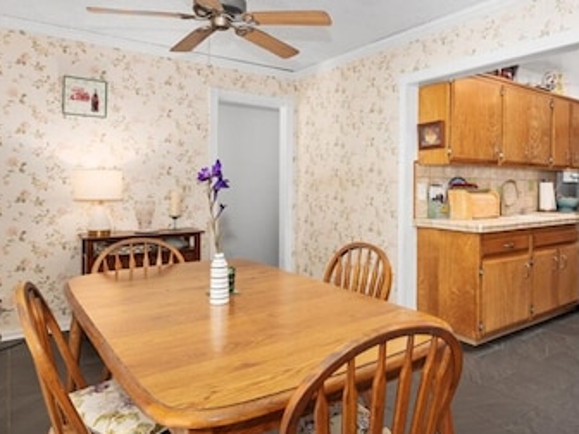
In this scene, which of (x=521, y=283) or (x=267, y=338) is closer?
(x=267, y=338)

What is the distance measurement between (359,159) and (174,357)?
295 cm

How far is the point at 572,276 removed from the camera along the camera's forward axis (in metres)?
3.76

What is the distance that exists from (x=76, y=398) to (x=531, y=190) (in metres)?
4.31

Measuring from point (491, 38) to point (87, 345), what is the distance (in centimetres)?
371

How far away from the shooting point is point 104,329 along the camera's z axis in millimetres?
1529

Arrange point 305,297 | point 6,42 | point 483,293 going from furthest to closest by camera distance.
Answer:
1. point 6,42
2. point 483,293
3. point 305,297

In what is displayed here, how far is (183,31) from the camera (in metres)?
3.70

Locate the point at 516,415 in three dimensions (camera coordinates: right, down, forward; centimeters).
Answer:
(117, 102, 220)

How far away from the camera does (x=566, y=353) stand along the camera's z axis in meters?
2.91

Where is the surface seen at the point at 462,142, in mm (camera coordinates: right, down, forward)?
(1397, -602, 3354)

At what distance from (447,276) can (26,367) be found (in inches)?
114

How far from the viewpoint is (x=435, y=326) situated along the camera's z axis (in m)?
0.95

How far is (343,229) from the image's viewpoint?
416 centimetres

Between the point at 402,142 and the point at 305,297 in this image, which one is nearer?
the point at 305,297

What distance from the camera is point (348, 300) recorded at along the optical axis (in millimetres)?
1741

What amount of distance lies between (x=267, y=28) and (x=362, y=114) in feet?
3.48

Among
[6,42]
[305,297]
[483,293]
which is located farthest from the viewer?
[6,42]

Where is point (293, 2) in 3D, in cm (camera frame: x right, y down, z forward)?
(5, -145, 295)

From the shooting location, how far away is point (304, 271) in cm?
477

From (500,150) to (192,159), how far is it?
9.28 ft

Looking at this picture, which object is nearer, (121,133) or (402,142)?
(402,142)

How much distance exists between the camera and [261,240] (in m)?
5.51
